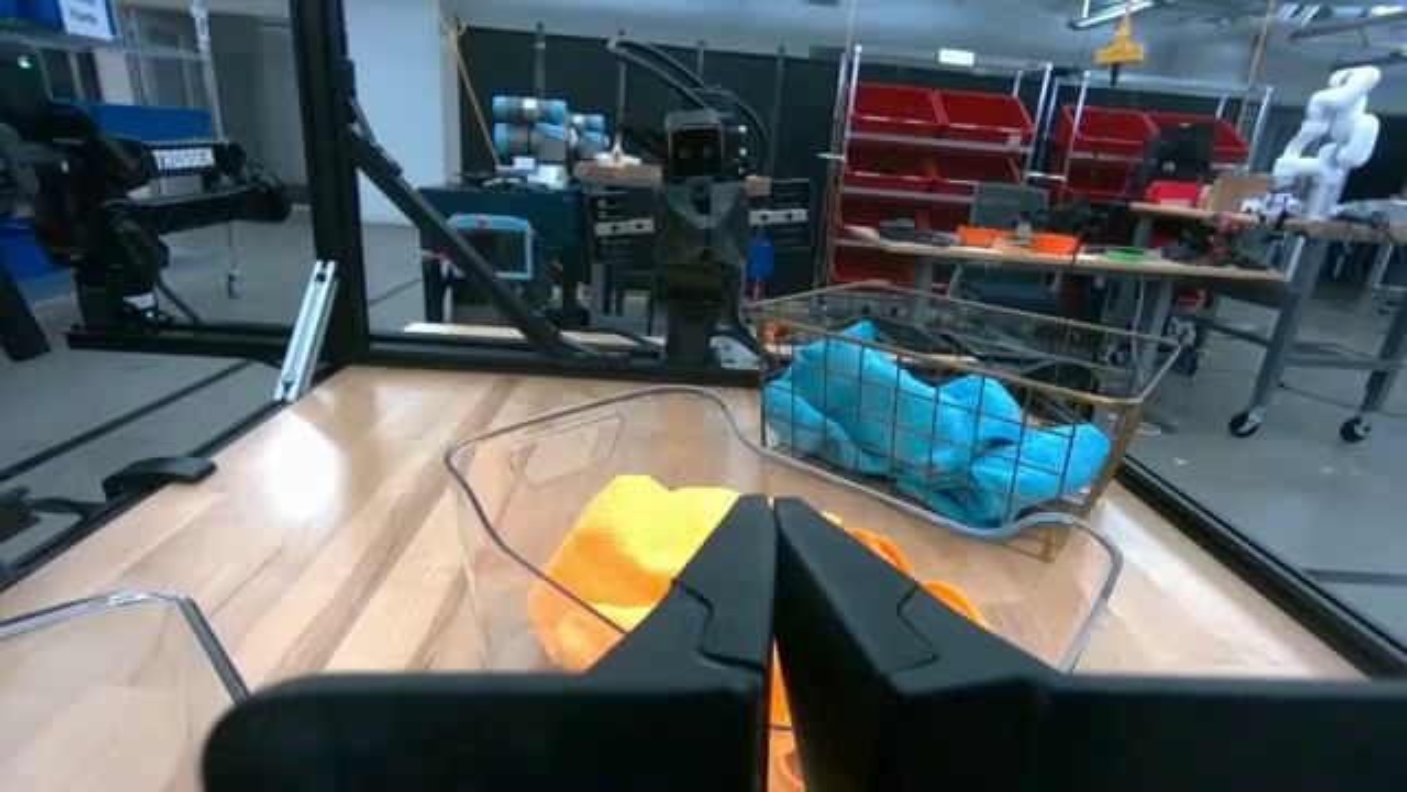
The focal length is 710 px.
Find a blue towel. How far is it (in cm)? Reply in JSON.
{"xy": [939, 438], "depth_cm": 50.0}
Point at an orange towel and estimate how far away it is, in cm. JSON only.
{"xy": [643, 529], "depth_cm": 31.8}
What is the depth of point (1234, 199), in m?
3.29
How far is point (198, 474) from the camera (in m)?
0.49
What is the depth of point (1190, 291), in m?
3.54
